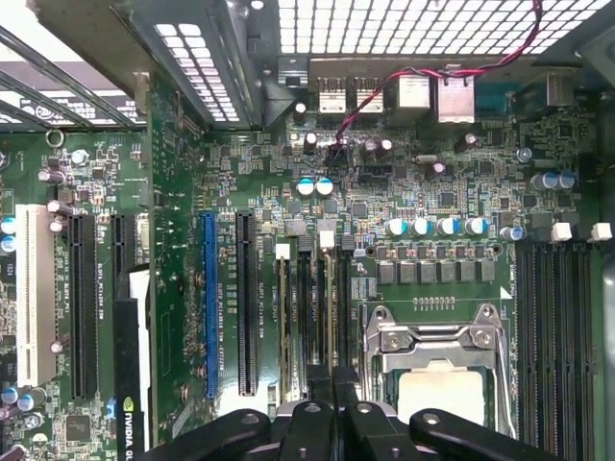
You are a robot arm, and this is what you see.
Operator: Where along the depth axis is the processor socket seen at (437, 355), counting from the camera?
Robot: 0.190 m.
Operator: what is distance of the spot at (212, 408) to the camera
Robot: 0.191 m.
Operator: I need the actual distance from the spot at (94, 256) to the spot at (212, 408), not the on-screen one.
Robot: 0.097 m.
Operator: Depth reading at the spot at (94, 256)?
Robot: 0.191 m.
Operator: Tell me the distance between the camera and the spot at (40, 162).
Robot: 0.191 m.
